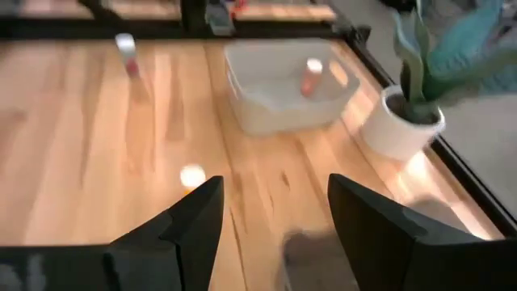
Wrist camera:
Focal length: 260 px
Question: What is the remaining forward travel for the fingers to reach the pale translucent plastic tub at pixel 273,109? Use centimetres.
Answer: 27.0

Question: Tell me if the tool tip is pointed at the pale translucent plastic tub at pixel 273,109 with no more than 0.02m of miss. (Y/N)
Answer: N

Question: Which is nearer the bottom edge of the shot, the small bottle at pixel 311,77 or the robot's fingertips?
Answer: the robot's fingertips

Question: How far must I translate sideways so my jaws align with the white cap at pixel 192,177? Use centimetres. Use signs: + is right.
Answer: -8.0

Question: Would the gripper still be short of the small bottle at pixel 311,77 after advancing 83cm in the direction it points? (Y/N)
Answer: N

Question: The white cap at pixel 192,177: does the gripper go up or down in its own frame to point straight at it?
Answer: down

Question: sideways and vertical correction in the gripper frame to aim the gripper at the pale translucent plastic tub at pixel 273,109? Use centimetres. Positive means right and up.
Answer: [+1.3, -3.0]

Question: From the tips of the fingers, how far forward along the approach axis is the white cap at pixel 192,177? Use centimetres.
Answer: 15.9

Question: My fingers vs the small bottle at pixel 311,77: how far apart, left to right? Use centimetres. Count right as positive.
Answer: +8.4

